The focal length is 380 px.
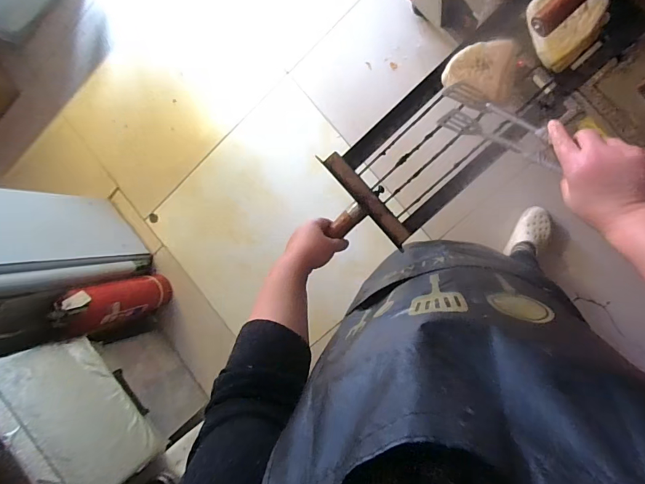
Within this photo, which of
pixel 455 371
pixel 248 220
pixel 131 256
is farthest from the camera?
pixel 131 256

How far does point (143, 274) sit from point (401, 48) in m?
1.431

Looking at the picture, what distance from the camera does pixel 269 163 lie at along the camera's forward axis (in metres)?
1.514

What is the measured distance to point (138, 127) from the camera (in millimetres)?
1629

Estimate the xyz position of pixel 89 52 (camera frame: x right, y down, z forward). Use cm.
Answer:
(-96.2, -79.2, 168.5)

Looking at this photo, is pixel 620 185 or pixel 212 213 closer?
pixel 620 185

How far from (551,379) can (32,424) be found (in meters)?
1.232

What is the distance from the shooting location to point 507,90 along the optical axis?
56.2 centimetres

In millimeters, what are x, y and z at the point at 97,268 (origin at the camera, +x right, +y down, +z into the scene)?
(-913, 106, 1655)

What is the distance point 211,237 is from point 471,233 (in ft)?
3.270

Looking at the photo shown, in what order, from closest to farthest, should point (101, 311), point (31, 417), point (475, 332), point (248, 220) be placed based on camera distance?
1. point (475, 332)
2. point (31, 417)
3. point (101, 311)
4. point (248, 220)

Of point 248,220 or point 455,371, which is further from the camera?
point 248,220

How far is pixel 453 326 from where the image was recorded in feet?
0.880

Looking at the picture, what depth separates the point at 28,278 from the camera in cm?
138.6

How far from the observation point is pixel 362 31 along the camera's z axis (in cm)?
137.4

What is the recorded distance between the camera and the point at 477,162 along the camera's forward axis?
59.3 cm

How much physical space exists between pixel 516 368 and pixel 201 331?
159.1cm

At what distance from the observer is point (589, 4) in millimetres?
505

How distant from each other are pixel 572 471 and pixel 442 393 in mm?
69

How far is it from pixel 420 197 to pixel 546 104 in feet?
0.802

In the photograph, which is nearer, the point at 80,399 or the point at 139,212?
the point at 80,399

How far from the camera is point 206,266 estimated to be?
5.140 ft

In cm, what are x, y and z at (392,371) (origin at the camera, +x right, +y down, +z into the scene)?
(4.3, 7.8, 22.7)
